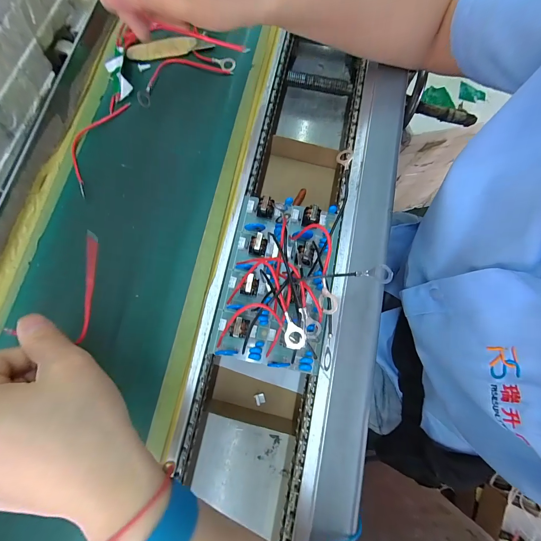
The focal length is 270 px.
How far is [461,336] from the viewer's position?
0.725 ft

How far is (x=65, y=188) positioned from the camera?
0.27 meters

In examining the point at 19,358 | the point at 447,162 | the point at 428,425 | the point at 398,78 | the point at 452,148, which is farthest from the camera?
the point at 447,162

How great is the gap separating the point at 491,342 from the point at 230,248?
22.4cm

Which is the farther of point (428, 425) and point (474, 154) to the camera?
point (428, 425)

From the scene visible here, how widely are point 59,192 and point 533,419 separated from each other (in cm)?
42.0

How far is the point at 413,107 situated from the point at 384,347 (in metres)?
0.33

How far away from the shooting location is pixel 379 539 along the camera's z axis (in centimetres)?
49.1

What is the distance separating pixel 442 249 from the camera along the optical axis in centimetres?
24.1

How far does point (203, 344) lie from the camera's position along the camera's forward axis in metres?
0.24

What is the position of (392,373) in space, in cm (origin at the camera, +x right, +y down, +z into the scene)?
(16.6, 13.9, 36.6)

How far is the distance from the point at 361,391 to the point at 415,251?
15.6 cm

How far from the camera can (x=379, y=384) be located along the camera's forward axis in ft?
1.23

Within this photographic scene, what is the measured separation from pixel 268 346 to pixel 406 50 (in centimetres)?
33.1

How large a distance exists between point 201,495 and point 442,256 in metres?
0.36

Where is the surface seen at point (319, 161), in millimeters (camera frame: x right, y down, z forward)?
(72, -161, 399)

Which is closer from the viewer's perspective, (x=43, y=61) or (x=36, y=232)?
(x=36, y=232)

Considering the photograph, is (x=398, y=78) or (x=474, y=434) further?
(x=398, y=78)

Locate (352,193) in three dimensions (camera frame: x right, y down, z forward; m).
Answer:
(0.084, -0.079, 0.277)

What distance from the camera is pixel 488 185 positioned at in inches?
7.88

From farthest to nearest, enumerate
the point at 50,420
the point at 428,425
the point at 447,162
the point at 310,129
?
the point at 447,162 → the point at 310,129 → the point at 428,425 → the point at 50,420

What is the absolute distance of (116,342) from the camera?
0.24 m

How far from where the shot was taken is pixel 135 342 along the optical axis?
24.8 cm
